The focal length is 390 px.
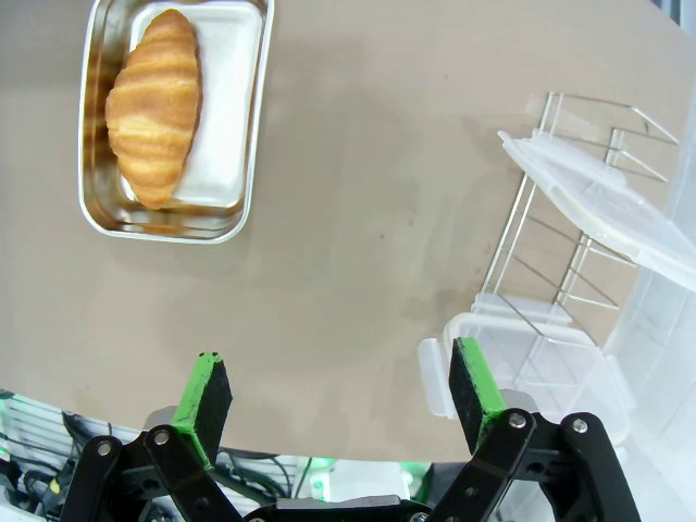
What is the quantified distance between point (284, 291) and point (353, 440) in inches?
7.50

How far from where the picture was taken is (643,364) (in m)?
1.07

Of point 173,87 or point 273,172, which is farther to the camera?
point 273,172

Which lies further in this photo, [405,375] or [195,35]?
[405,375]

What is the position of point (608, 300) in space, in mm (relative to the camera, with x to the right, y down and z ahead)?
(289, 37, 381)

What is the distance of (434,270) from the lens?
33.8cm

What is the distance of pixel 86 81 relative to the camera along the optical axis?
217 millimetres

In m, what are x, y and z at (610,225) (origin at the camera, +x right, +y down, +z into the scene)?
(0.136, -0.022, 0.177)

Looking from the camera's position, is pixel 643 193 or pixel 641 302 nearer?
pixel 643 193

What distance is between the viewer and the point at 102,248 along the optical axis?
11.66 inches

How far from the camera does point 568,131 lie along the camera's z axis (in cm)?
30.4

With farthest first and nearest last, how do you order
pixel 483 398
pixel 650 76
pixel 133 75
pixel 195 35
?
pixel 650 76 → pixel 195 35 → pixel 133 75 → pixel 483 398

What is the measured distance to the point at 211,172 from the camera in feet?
0.93

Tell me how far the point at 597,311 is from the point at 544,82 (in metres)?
0.26

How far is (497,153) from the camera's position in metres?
0.31

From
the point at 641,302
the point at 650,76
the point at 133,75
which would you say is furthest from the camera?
the point at 641,302

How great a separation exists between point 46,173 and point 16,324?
0.18 metres

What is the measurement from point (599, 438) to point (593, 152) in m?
0.32

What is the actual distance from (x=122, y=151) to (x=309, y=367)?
24.4 cm

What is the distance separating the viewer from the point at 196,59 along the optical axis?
226mm

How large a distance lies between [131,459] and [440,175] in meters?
0.29

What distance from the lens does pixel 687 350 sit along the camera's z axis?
0.85m

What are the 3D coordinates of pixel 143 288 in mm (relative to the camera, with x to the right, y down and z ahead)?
(-184, 18, 313)
